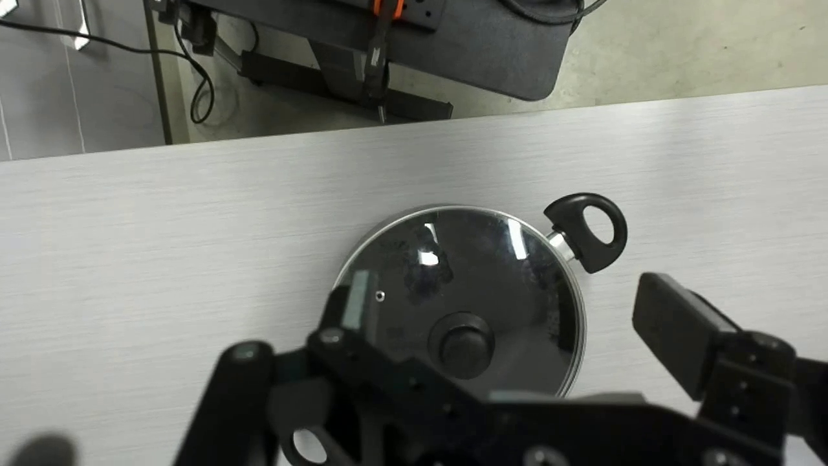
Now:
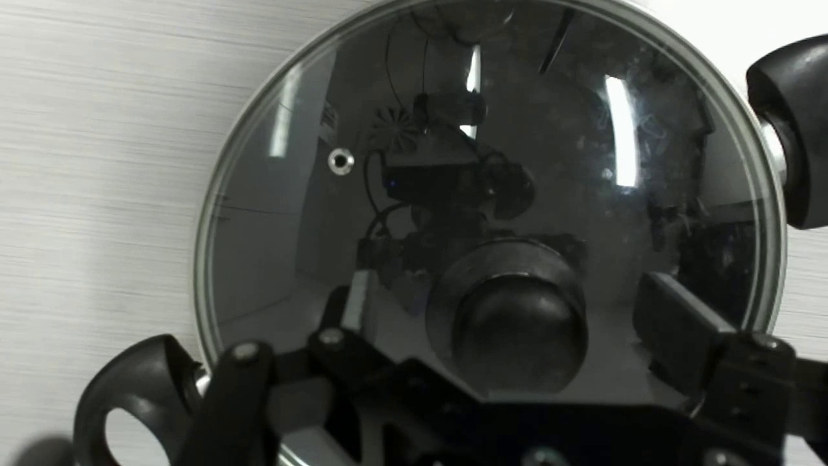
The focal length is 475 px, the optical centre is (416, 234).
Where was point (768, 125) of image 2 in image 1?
[558, 234]
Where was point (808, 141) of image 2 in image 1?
[578, 239]
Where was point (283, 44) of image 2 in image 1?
[337, 228]
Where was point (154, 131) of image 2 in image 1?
[278, 286]
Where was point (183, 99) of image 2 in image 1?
[291, 267]
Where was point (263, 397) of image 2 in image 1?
on the gripper
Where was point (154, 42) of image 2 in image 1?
[272, 242]
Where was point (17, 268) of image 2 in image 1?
hidden
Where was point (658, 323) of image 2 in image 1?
on the gripper
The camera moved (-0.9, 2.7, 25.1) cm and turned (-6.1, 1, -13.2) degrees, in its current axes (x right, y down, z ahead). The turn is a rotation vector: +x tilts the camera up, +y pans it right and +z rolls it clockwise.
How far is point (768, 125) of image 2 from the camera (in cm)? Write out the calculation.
Same point in image 1: (558, 234)
Lens distortion: small
With the camera's turn undone = (558, 234) rotated by (6.1, -1, 13.2) degrees = (551, 215)
Shift in x = 551 - 768 = -217 px
Pixels from centre = 551 - 416 = 135 px
Depth = (focal length * move right - pixels from centre * move ahead) / shift = (475 * (-0.9) - 135 * 25.1) / (-217) = (-427.5 - 3388.5) / (-217) = -3816 / (-217) = 17.6 cm
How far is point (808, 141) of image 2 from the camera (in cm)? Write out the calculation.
Same point in image 1: (578, 239)
Lens distortion: small
With the camera's turn undone = (578, 239) rotated by (6.1, -1, 13.2) degrees = (569, 225)
Shift in x = 569 - 808 = -239 px
Pixels from centre = 569 - 416 = 153 px
Depth = (focal length * move right - pixels from centre * move ahead) / shift = (475 * (-0.9) - 153 * 25.1) / (-239) = (-427.5 - 3840.3) / (-239) = -4267.8 / (-239) = 17.9 cm
